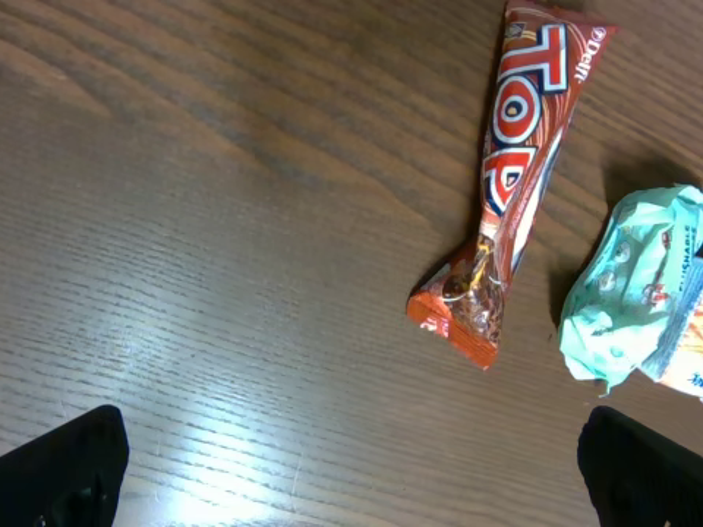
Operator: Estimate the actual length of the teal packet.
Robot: 11.0 centimetres
